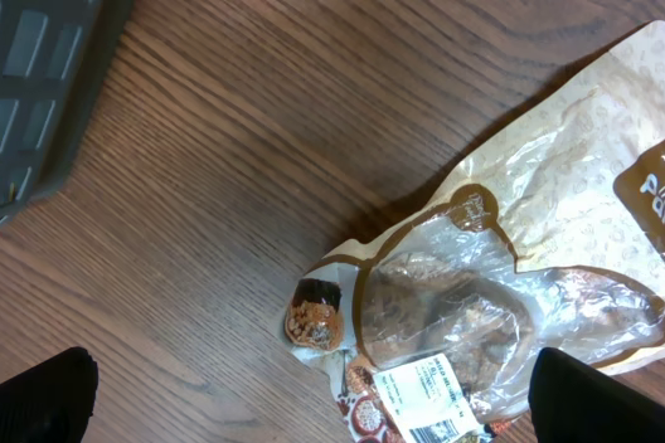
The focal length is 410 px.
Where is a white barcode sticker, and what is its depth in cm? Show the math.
Pixel: (426, 404)
Edges: (393, 420), (458, 388)
Size in pixels = √((458 - 393)² + (420 - 388)²) = 72 px
Real size ≈ 3.8 cm
Depth = focal length · real size / size in pixels = 410 · 3.8 / 72 = 21.6 cm
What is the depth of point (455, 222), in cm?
19.8
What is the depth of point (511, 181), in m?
0.186
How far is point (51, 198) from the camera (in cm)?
26.1
